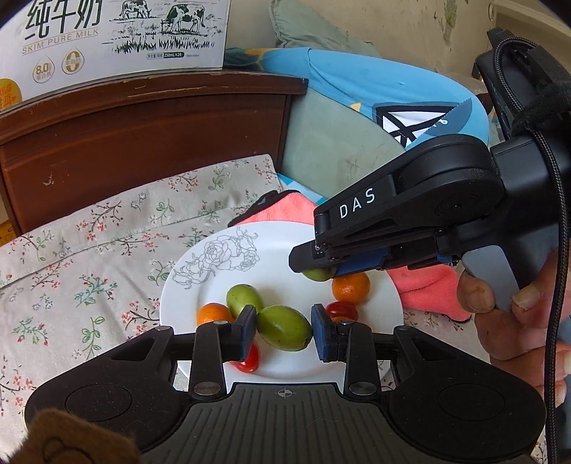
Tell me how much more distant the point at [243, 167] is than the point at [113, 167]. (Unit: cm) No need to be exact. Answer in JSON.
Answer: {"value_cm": 12}
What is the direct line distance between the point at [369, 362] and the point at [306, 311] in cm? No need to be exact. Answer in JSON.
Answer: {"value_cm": 15}
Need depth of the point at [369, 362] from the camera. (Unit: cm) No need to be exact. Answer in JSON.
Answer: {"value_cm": 7}
